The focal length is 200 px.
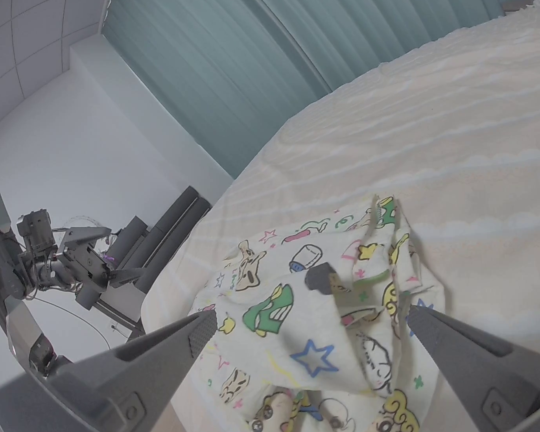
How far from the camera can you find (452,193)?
0.143 metres

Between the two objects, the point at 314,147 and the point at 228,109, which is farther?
the point at 228,109

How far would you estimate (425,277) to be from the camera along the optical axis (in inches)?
4.41

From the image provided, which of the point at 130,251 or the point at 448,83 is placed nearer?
the point at 448,83

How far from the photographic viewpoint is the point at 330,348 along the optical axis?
91 millimetres

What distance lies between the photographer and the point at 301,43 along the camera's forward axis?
112.3cm

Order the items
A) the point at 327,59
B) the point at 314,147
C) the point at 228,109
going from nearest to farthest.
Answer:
the point at 314,147 < the point at 327,59 < the point at 228,109

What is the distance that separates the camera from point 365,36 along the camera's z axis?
35.49 inches

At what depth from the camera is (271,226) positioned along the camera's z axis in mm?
375

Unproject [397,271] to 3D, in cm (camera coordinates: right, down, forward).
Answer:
(8.6, 3.9, 12.0)

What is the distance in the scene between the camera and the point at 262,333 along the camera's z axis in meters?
0.122

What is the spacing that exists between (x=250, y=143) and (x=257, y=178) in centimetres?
145.5

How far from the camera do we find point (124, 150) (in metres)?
1.981

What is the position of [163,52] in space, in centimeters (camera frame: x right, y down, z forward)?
(-113.7, -158.6, 159.8)

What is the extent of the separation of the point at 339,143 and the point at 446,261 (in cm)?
36.4

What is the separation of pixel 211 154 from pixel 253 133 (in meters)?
0.750

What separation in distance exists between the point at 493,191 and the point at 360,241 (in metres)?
0.132

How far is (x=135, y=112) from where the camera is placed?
1993 mm

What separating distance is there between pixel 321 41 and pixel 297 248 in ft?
4.901

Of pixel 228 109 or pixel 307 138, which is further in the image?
pixel 228 109

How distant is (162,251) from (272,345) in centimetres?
213.8

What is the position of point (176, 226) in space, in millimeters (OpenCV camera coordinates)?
(-1006, 108, 2119)

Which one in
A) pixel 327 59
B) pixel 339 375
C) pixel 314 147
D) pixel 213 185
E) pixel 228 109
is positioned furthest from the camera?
pixel 213 185
